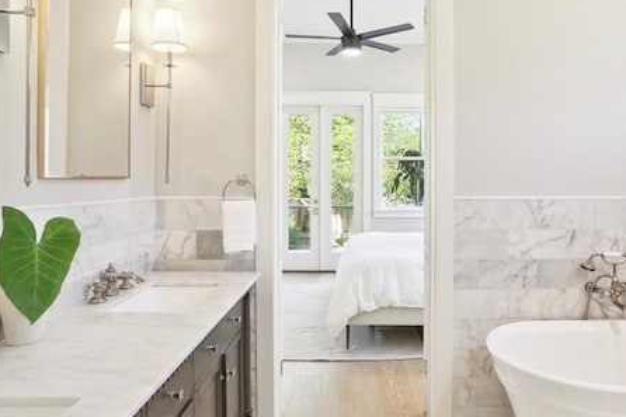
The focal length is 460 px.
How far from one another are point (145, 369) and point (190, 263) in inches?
52.2

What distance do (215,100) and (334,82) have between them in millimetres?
3982

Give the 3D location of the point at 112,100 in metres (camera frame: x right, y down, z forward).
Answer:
(-0.83, -0.45, 2.02)

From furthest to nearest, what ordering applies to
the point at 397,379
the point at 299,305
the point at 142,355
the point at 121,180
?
the point at 299,305 → the point at 397,379 → the point at 121,180 → the point at 142,355

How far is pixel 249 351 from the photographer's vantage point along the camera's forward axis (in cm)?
222

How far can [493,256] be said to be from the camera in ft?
7.62

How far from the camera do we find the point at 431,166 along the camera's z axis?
91.8 inches

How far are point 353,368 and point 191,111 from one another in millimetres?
1935

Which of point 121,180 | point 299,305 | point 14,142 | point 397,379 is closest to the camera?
point 14,142

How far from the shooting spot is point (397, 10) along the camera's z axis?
467 cm

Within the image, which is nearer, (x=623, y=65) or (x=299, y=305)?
(x=623, y=65)

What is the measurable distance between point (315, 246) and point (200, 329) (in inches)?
194

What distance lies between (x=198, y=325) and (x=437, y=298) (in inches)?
51.8

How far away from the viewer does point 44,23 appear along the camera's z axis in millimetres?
1619

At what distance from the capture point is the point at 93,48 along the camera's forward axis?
1887mm

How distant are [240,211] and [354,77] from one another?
4.35m

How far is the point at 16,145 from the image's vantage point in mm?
1516

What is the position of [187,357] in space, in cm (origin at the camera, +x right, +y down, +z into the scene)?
(-35, 42, 135)

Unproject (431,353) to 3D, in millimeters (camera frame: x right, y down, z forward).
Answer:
(618, 747, 2375)

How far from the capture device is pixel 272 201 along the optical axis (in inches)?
93.4

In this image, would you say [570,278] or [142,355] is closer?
[142,355]

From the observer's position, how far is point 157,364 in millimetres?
1156

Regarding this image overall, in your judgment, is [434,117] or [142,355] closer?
[142,355]
